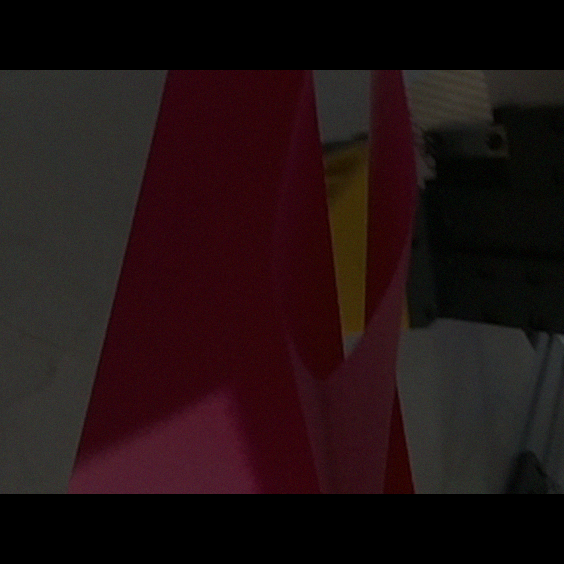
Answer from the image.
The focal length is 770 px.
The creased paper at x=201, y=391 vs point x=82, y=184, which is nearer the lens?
the creased paper at x=201, y=391
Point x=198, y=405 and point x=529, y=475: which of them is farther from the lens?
point x=529, y=475
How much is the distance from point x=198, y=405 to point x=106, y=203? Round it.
~20 centimetres
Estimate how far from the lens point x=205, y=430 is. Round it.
~15 centimetres
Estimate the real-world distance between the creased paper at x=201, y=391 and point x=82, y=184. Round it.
~20 centimetres
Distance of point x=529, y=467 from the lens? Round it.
~55 centimetres
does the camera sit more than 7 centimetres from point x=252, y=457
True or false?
true
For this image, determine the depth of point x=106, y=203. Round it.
~34 centimetres
